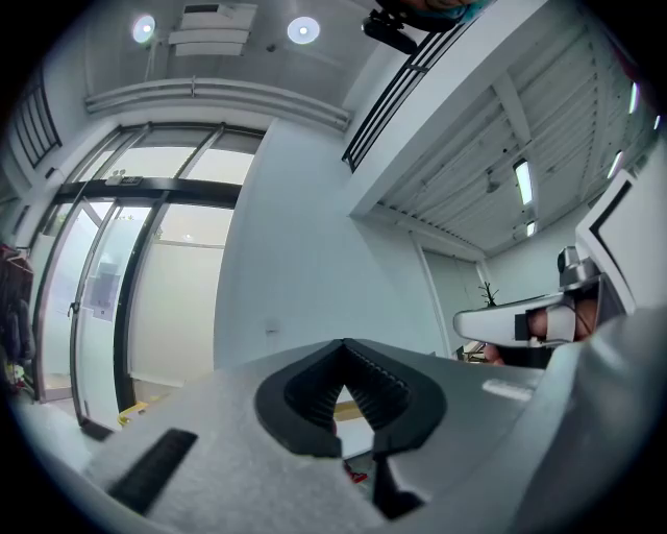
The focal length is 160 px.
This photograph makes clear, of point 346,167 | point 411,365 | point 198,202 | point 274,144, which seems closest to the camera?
point 411,365

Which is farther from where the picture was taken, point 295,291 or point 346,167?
point 346,167

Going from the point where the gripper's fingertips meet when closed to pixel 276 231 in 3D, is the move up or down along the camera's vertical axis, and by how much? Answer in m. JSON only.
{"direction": "up", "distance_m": 0.334}

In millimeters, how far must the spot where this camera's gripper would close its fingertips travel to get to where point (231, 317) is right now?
1042

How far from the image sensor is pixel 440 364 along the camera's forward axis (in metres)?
0.064

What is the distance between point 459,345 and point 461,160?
2.622 metres

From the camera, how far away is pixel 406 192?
1.783 meters

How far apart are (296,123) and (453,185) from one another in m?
2.757

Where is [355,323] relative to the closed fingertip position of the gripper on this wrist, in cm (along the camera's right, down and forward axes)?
(14.5, 43.0, 112.3)

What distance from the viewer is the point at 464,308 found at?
2.546 metres

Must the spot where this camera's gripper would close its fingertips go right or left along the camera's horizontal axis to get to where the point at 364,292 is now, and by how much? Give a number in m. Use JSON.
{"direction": "right", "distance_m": 0.237}

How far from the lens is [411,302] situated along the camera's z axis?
163.0 cm

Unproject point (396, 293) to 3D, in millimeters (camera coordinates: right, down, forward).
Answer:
(624, 304, 1579)

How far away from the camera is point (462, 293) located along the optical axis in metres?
2.712

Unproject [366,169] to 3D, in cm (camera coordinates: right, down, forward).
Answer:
(30.0, -98.3, 146.2)

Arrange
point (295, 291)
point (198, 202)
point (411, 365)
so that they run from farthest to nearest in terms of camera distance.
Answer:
1. point (198, 202)
2. point (295, 291)
3. point (411, 365)

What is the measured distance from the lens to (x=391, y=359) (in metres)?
0.077

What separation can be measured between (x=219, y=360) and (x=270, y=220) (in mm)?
1088

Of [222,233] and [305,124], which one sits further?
[305,124]

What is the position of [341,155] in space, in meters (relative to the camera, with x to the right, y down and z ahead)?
(0.068, -1.784, 2.273)

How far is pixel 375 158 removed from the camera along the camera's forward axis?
1333 mm

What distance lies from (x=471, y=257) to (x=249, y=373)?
5156 mm

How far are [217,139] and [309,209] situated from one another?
2261mm

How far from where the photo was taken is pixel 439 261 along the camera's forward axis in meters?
2.716

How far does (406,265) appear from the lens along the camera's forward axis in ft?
6.111

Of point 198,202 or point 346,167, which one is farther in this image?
point 346,167

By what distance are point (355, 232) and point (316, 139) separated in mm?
1894
